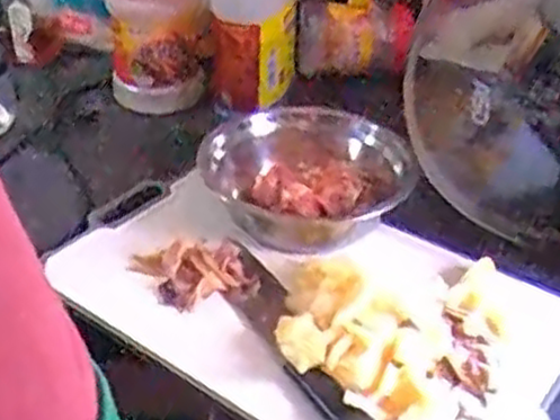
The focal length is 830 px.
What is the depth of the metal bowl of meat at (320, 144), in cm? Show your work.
Endpoints: (198, 168), (419, 168)
Physical size ≈ 19.7 cm
Size in pixels = 419 − 198 = 221 px
Distance from the camera = focal length × physical size / size in pixels = 830 × 19.7 / 221 = 74.0 cm
